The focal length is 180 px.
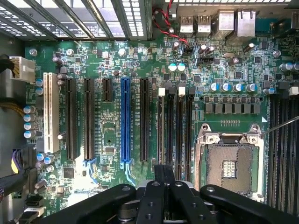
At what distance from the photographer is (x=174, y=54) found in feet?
0.67

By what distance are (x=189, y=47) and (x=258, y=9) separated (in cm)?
7.0

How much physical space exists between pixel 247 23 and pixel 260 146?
0.426 ft

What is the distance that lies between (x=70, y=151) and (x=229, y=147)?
6.97 inches

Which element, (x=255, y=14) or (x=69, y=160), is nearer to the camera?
(x=255, y=14)

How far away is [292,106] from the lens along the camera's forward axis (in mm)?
199

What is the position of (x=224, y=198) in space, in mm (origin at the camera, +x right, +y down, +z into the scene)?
(38, 43, 92)

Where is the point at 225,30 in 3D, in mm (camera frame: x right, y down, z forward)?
(72, -80, 174)

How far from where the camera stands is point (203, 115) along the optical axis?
205mm

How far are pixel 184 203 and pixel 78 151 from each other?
0.16 m

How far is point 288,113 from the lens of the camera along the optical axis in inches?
7.94

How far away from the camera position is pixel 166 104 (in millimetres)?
203

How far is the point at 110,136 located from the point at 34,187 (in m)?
0.10

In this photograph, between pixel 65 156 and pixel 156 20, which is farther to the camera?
pixel 65 156

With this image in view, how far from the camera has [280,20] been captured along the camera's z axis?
0.618 feet

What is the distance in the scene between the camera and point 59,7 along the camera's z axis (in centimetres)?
13.8

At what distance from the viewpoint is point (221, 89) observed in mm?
201

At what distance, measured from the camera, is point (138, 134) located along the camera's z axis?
207mm

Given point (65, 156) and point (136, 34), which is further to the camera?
point (65, 156)

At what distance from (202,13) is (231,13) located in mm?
26

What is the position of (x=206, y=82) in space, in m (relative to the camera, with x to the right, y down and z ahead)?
(0.064, -0.035, 0.203)
